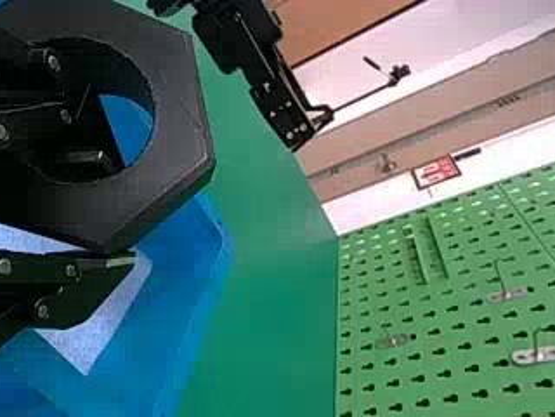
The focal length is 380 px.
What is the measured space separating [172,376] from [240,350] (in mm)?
275

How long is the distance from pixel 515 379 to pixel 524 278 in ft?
0.781

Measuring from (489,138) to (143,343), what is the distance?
1.580 m

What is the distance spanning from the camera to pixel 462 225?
101.1 cm

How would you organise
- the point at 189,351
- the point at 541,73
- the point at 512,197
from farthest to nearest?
1. the point at 541,73
2. the point at 512,197
3. the point at 189,351

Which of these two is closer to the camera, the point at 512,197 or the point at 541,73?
the point at 512,197

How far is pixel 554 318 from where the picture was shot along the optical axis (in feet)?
2.220

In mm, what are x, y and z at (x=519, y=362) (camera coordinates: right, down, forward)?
(426, 271, 641)

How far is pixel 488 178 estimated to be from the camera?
1.296 m

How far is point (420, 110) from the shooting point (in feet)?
6.807

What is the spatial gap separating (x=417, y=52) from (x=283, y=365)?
106.14 inches

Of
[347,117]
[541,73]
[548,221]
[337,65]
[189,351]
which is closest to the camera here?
[189,351]

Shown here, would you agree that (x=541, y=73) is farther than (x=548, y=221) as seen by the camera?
Yes

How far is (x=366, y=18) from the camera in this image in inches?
105.13

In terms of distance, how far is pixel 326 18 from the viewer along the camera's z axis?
2718mm

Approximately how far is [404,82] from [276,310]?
2.399 meters

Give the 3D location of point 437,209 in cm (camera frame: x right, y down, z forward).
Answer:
(48.5, 0.3, 112.0)

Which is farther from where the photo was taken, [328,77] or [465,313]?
[328,77]

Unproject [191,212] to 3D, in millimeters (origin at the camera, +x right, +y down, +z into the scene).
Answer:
(-89, 5, 392)

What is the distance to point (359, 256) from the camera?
3.673ft

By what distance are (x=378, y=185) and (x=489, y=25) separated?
175.8cm

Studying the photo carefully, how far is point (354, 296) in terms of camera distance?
99.0cm

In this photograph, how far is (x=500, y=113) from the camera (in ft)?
5.334
